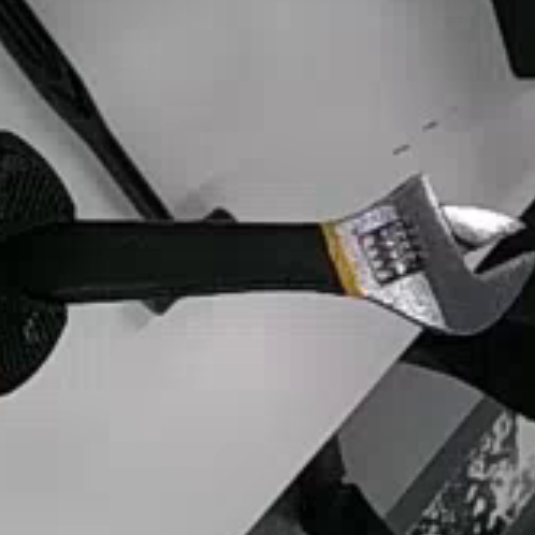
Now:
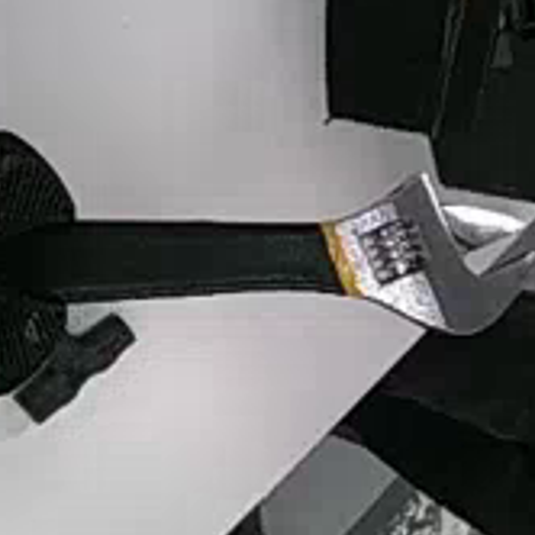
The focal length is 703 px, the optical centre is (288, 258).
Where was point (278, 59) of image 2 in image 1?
out of view
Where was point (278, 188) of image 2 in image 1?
[359, 82]
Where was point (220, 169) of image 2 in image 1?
[303, 64]
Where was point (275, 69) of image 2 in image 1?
out of view
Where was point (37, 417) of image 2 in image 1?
[159, 306]
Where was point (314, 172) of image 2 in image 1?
[391, 65]
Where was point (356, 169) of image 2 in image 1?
[430, 61]
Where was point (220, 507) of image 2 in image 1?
[328, 400]
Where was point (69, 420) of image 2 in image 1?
[185, 314]
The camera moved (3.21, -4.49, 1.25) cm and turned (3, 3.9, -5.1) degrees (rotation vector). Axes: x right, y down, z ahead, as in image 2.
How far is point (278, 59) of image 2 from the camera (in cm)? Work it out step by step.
Same point in image 1: out of view, so can't triangulate
Estimated depth ≈ 46.0 cm
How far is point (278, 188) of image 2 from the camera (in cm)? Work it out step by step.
Same point in image 1: (359, 82)
Lens distortion: small
With the camera's turn undone = (359, 82) rotated by (-3, -3.9, 5.1) degrees = (324, 126)
Disparity in y = 126 - 188 = -62 px
Pixels from centre = 126 - 258 = -132 px
Depth = (focal length * move down - pixels from centre * move ahead) / disparity = (703 * (-4.49) - (-132) * 1.25) / (-62) = (-3156.47 - (-165)) / (-62) = -2991.47 / (-62) = 48.2 cm
